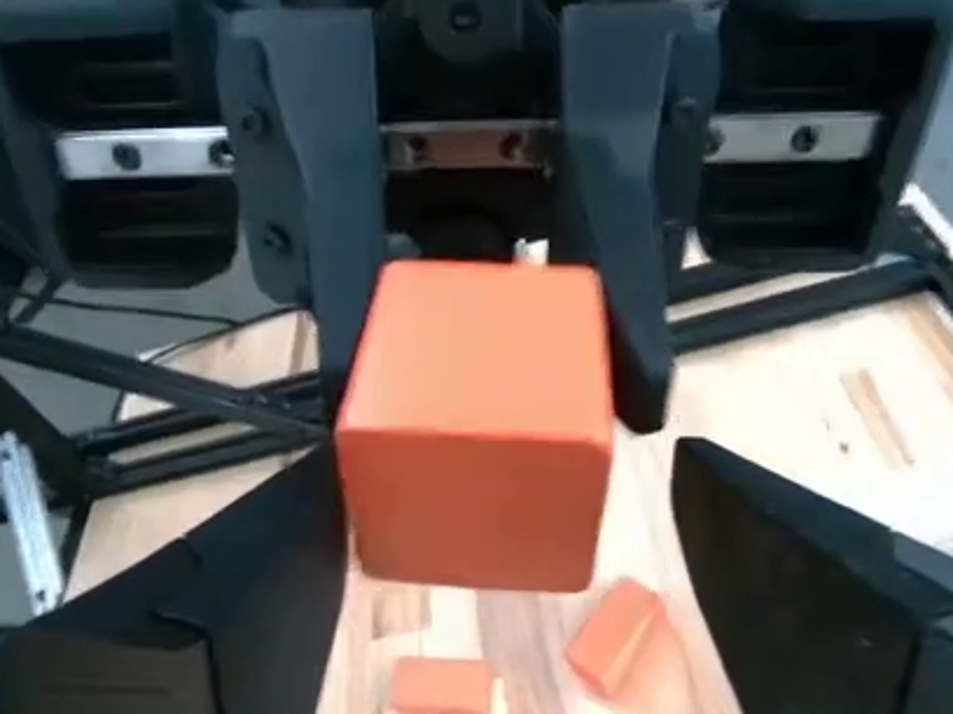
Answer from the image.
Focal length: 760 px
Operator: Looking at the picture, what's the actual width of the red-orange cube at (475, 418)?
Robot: ~3.0cm
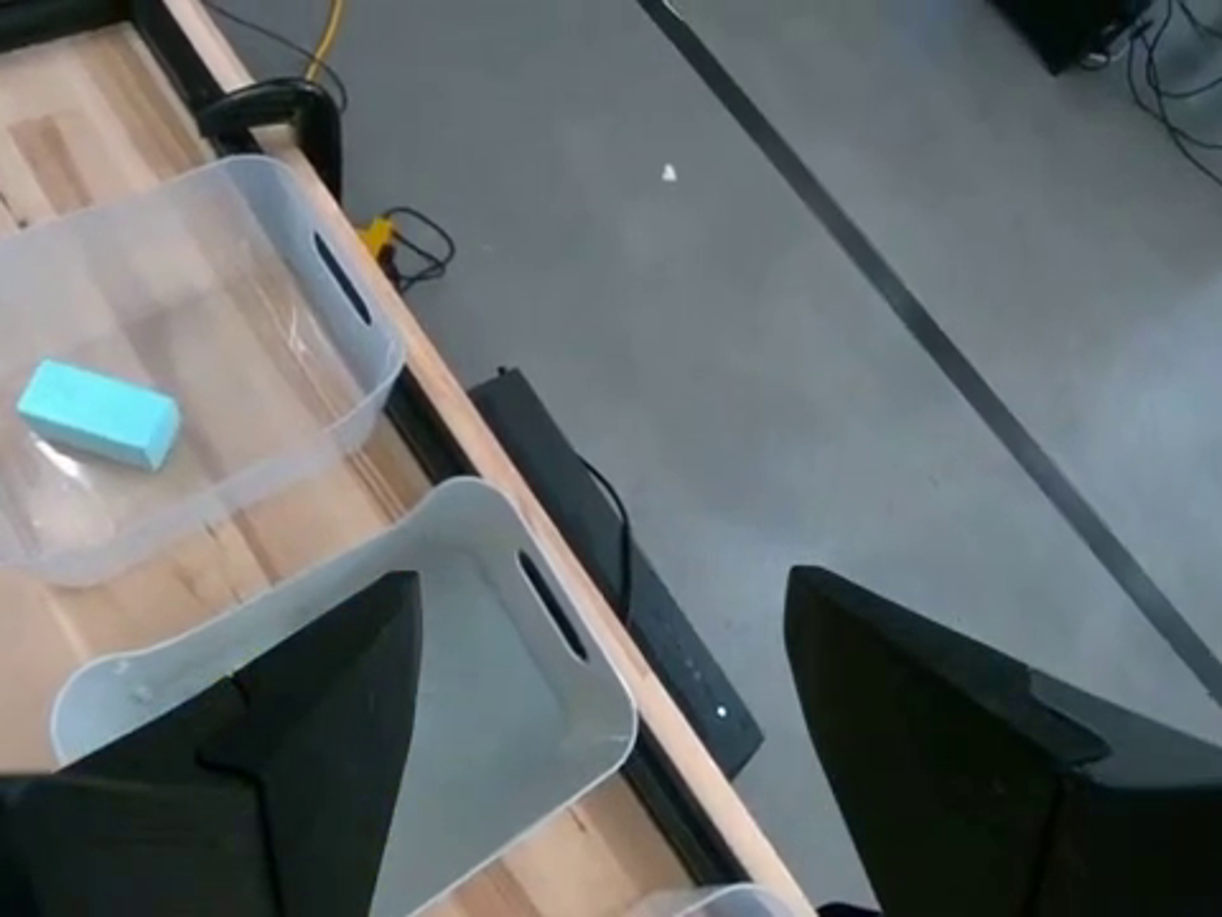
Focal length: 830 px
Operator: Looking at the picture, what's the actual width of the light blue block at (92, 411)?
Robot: ~3.8cm
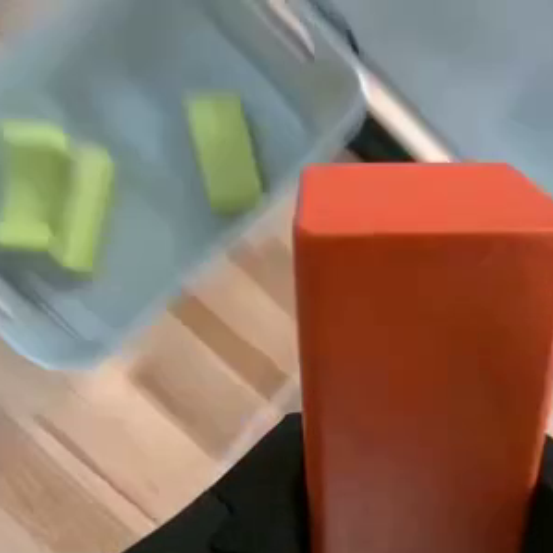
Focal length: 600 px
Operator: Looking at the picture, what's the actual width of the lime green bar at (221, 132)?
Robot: ~2.8cm
